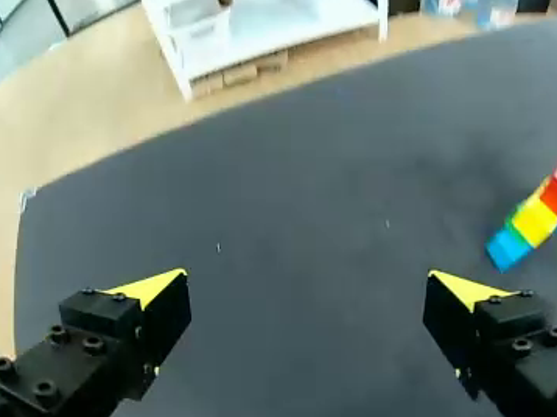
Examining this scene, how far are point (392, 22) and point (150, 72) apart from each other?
1544 millimetres

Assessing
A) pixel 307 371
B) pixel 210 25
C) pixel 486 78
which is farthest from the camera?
pixel 210 25

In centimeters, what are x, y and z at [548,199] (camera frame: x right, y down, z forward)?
(20.4, 0.3, 18.8)

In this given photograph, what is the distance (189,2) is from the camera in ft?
4.409

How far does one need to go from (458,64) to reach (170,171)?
1.438 feet

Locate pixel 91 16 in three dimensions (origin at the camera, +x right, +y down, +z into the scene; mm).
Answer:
(-1869, -1734, 2369)

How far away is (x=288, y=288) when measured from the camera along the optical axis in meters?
0.299

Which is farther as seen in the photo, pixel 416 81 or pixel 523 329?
pixel 416 81

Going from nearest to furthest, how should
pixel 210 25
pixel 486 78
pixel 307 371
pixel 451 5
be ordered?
1. pixel 307 371
2. pixel 486 78
3. pixel 210 25
4. pixel 451 5

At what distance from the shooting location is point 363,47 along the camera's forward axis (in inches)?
61.80

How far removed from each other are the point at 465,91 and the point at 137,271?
47.2cm

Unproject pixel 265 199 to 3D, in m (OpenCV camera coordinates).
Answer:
(-0.014, -0.009, 0.350)

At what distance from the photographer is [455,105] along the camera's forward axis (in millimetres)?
367

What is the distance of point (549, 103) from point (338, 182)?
353mm

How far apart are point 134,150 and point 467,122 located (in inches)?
17.51

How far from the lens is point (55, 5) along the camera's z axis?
209.5 centimetres

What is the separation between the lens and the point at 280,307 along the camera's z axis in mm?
291

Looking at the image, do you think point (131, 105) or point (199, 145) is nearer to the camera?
point (199, 145)

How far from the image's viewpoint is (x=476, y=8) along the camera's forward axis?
1476 millimetres

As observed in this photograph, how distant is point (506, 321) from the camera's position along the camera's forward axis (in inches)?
2.60

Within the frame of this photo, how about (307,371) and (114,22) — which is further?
(114,22)

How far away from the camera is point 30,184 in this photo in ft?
5.095

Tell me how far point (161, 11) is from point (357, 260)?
148.0cm
